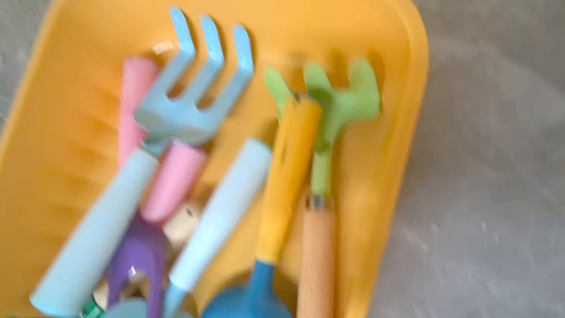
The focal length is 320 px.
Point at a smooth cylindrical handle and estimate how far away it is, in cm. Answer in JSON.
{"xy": [60, 296], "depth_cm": 18.6}
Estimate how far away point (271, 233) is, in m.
0.195
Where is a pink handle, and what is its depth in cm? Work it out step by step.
Location: (183, 160)
Opposite edges: (150, 222), (191, 146)
Span in the image = sqrt((191 - 150)^2 + (222 - 146)^2) = 86 px
Physical span: about 5.7 cm
Depth = focal length * physical span / span in the image = 320 * 5.7 / 86 = 21.2 cm
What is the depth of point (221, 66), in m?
0.247
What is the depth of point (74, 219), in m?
0.248
